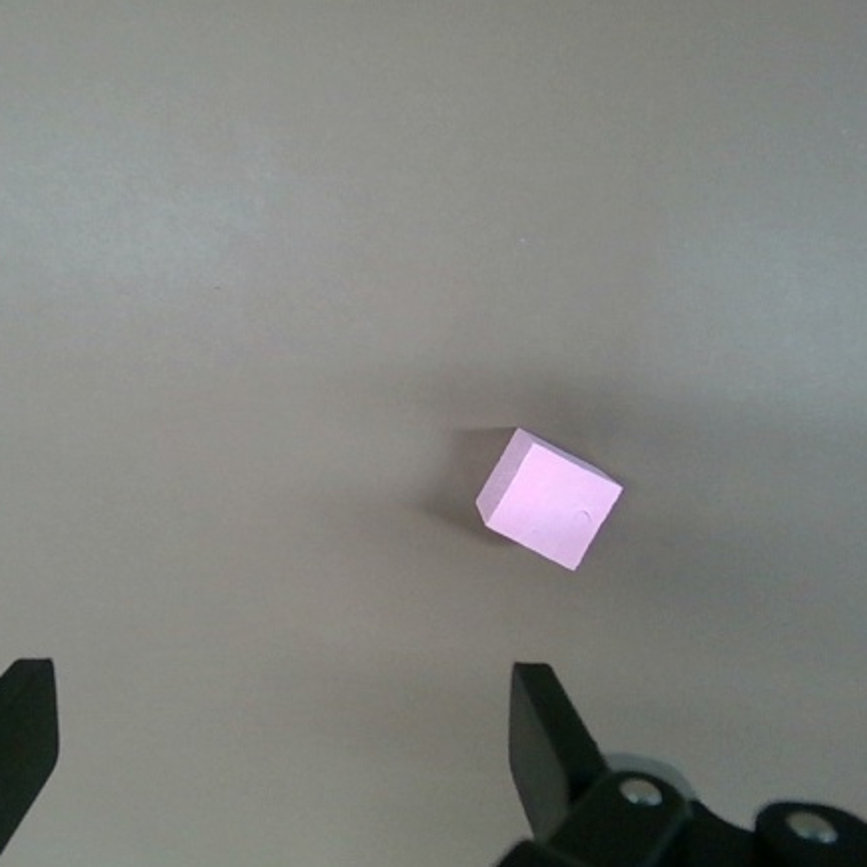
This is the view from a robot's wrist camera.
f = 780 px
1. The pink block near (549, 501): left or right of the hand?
Right.
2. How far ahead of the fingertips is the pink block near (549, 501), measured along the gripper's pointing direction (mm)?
309 mm.
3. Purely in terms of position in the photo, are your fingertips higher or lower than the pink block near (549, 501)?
Lower.
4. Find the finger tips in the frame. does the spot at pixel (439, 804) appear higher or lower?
Lower.
